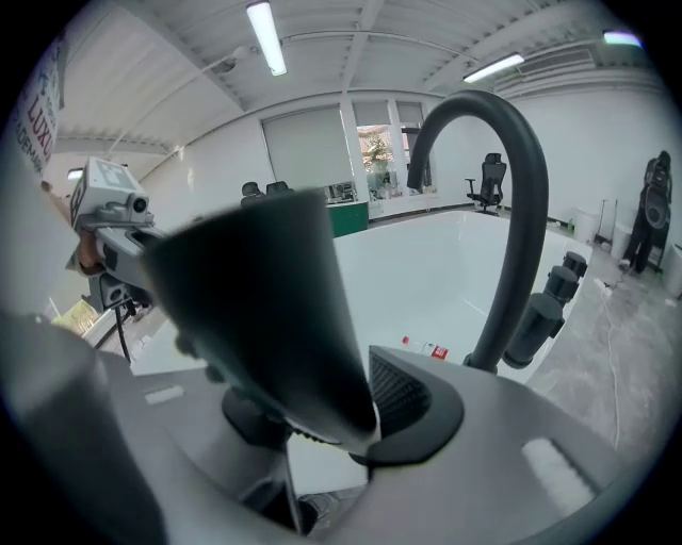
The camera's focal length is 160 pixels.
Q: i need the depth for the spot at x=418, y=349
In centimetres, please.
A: It's roughly 58.3 cm from the lens.
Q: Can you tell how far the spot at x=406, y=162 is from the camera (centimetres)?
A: Close to 297.1 cm.
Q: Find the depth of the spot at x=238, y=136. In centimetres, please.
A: Looks like 218.5 cm.
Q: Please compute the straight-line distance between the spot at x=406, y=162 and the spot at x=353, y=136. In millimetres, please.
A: The distance is about 1249 mm.
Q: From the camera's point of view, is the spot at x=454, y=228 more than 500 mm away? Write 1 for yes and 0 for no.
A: 1
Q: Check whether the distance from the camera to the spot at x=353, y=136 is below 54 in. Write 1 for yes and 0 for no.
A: 0
